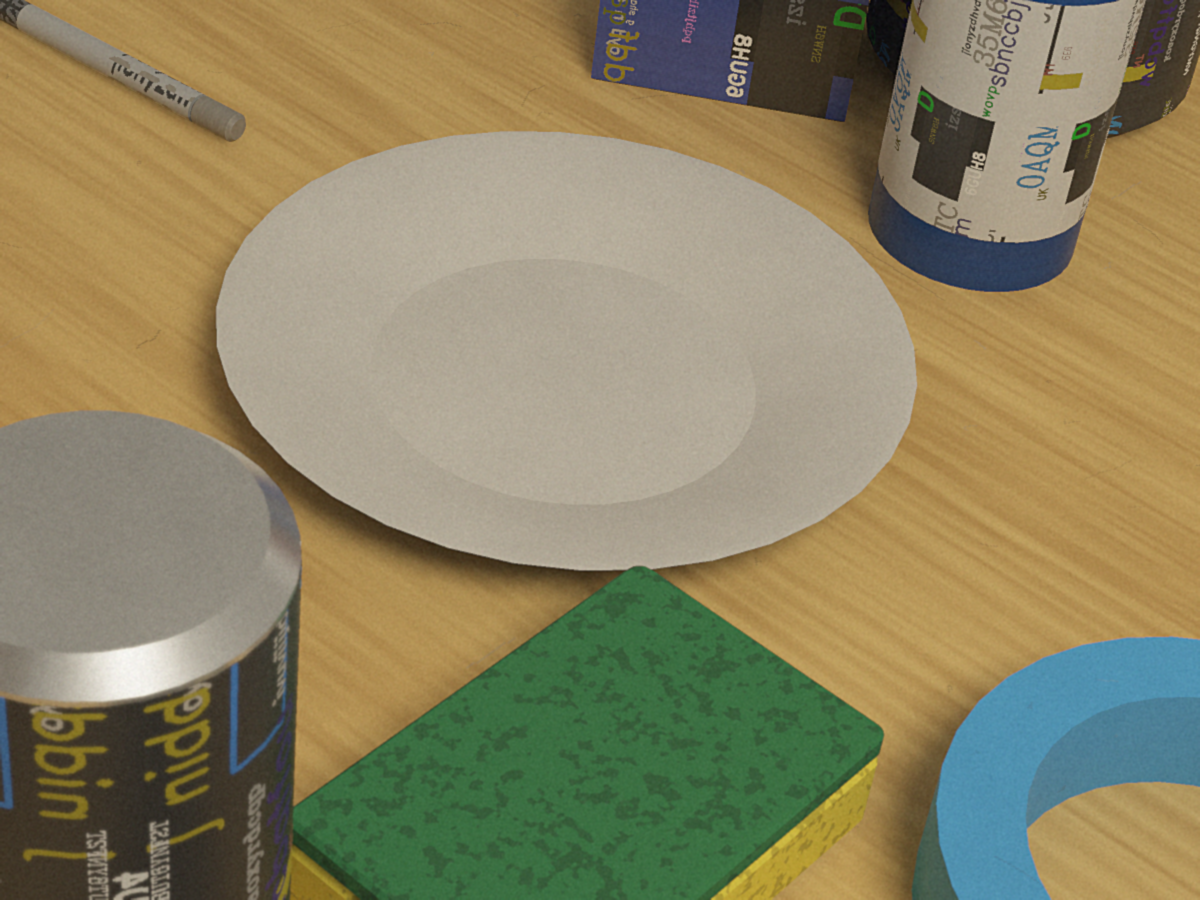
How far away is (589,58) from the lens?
26.02 inches

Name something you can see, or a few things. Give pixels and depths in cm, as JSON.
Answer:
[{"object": "sponge", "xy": [600, 770], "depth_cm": 43.6}]

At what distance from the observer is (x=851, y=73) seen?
639 millimetres

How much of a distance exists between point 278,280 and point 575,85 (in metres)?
0.13

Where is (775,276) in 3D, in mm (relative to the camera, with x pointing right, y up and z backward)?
(41, 40, -576)

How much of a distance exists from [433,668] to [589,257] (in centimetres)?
13.7

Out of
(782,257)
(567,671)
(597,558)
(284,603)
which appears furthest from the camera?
(782,257)

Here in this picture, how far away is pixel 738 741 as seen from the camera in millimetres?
445

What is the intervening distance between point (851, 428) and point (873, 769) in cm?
10.0

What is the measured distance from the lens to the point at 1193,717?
0.47 m

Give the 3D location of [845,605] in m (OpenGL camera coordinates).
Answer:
(0.051, -0.032, -0.511)

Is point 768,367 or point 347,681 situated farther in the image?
point 768,367

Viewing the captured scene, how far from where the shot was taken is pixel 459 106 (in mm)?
637

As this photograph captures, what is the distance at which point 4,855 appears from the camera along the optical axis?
31.5 centimetres

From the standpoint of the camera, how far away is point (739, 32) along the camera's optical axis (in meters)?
0.64

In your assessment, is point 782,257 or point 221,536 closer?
point 221,536

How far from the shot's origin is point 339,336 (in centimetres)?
54.8
